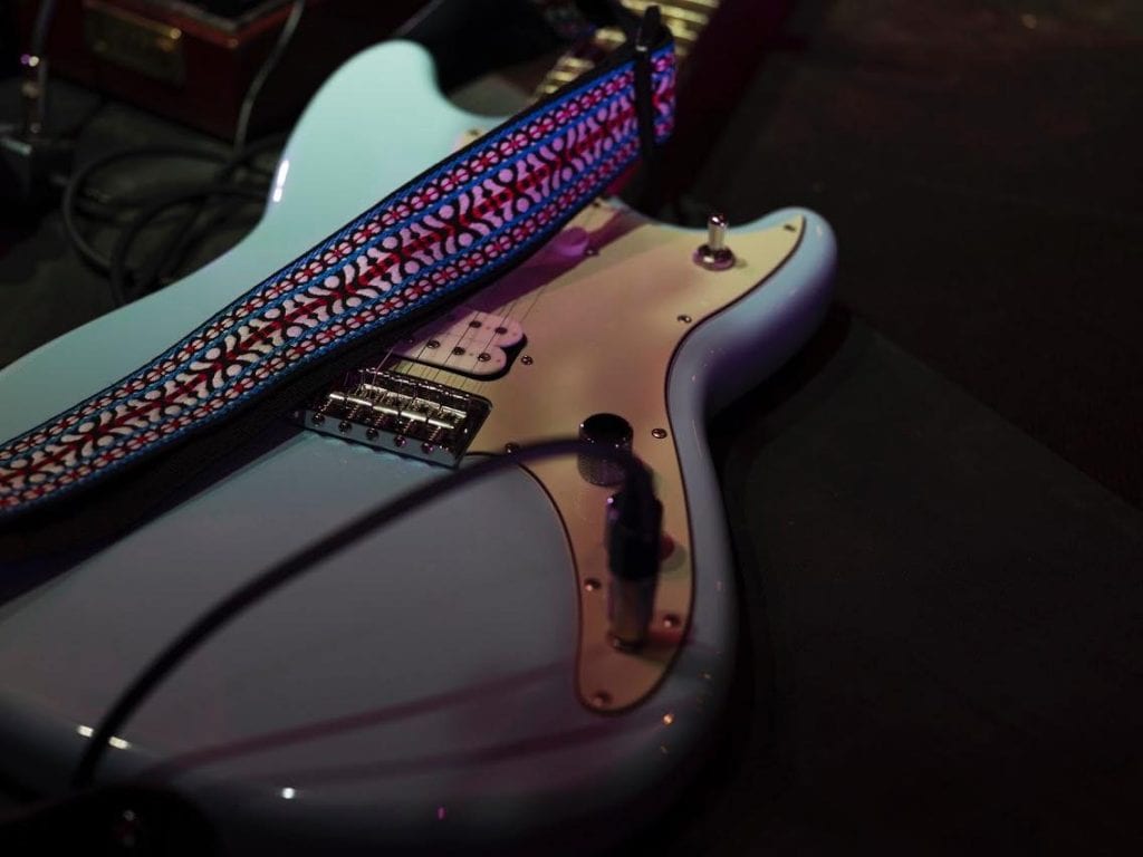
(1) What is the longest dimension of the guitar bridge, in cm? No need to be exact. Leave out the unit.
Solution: 7
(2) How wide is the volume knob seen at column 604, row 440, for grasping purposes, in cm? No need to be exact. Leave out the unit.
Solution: 2
